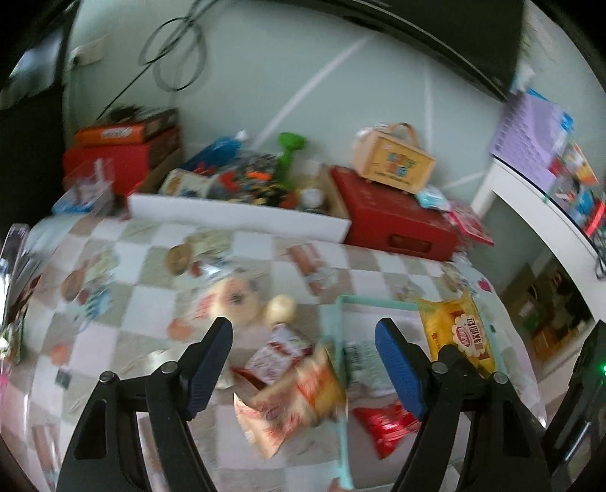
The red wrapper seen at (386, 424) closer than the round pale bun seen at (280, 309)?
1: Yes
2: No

1

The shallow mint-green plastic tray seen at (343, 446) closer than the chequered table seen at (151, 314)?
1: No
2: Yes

2

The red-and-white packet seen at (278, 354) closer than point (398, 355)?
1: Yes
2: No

2

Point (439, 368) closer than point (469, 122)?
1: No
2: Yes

2

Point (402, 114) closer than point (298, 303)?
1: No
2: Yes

1

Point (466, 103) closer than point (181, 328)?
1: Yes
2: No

2

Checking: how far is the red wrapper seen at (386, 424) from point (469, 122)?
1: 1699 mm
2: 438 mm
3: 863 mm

3

